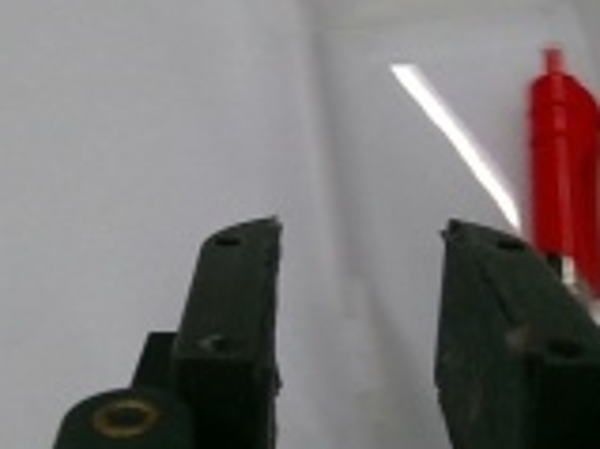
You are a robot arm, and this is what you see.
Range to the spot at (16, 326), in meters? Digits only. 0.172
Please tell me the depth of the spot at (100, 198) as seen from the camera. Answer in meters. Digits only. 0.184
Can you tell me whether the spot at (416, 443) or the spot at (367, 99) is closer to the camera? spot at (416, 443)
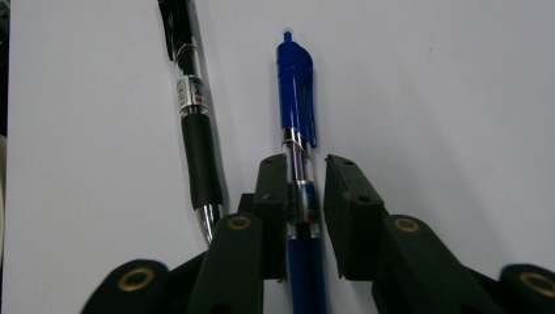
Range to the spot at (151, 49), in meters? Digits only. 0.143
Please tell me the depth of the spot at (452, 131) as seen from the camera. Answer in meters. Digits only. 0.121
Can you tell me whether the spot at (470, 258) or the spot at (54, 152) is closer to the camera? spot at (470, 258)
